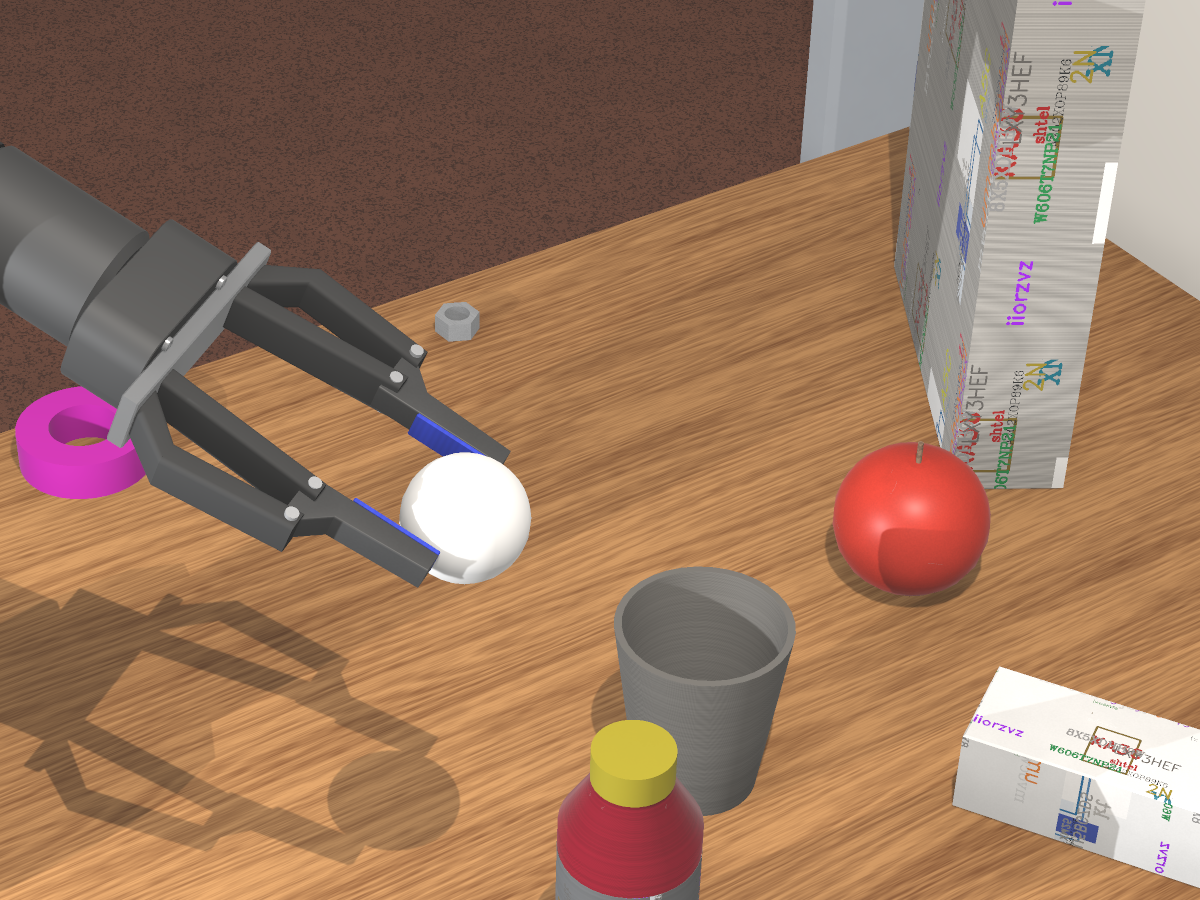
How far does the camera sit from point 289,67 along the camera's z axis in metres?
3.143

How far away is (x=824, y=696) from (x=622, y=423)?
0.207 m

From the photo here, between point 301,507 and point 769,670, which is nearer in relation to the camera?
point 301,507

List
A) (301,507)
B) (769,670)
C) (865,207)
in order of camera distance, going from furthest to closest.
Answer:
(865,207) > (769,670) > (301,507)

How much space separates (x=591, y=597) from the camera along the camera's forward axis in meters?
1.140

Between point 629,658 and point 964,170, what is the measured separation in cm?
31.0

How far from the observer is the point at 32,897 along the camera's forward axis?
3.252ft

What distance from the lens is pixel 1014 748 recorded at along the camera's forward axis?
1014mm

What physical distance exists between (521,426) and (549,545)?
0.296 ft

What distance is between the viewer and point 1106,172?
1107mm

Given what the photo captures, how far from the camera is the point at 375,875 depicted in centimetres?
100.5

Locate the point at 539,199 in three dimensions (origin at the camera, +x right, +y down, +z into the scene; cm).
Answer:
(-6.8, -28.0, 291.8)

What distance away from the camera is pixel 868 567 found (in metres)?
1.121

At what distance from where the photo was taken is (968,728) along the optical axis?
1.023m

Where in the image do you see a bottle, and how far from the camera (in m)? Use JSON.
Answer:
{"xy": [630, 822], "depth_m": 0.897}

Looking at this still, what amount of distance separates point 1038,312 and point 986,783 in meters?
0.231

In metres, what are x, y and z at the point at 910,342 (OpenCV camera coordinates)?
(0.155, -0.054, 1.303)

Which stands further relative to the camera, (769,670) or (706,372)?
(706,372)
